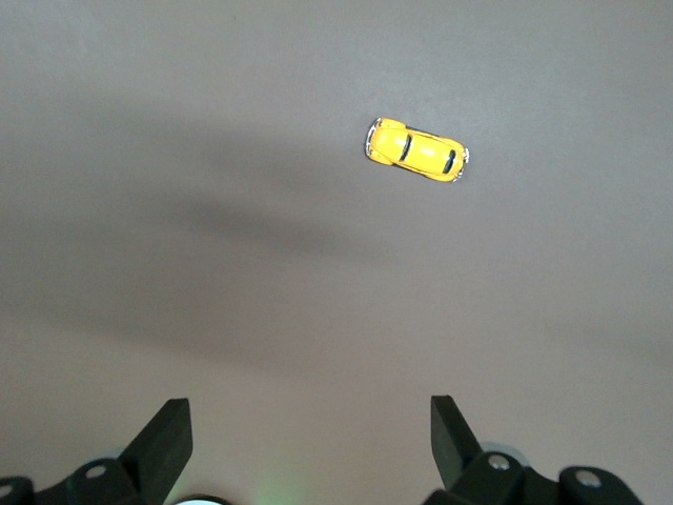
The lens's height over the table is 18.5 inches.
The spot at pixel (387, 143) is 1.2 inches above the table.
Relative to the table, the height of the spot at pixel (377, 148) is 1.0 inches.
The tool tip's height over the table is 13.1 inches.
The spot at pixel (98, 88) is 0.0 inches above the table.
